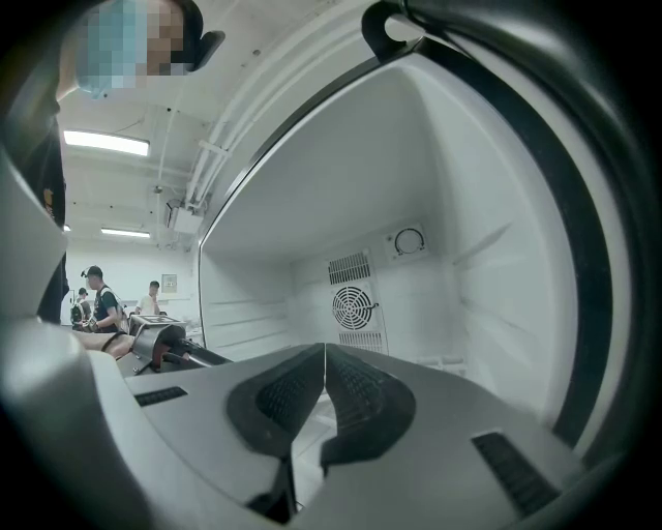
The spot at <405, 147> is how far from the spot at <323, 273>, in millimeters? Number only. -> 267
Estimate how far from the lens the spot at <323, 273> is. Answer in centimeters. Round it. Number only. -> 33
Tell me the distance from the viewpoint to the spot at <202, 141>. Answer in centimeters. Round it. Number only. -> 110
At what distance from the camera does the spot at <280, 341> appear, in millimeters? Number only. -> 338
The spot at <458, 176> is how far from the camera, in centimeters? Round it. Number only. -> 7
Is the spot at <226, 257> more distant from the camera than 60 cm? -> no
